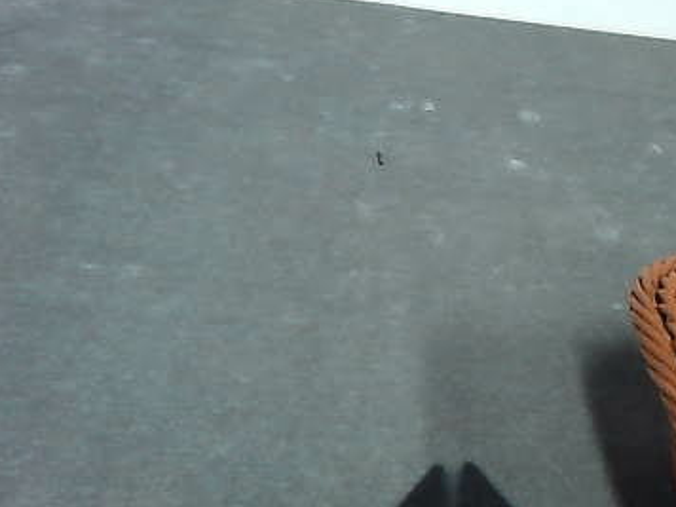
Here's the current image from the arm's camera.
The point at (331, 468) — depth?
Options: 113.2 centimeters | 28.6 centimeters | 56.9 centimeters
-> 28.6 centimeters
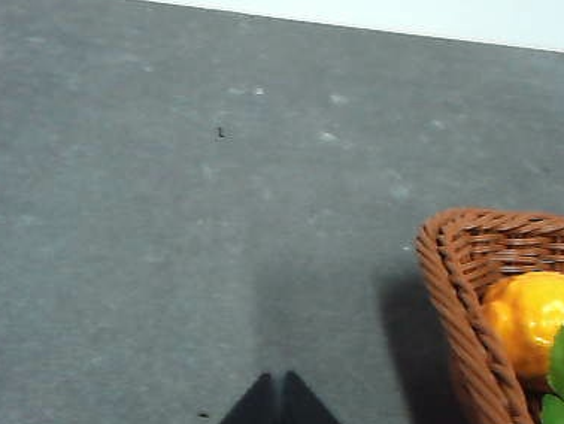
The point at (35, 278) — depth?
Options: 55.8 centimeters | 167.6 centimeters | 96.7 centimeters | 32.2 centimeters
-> 32.2 centimeters
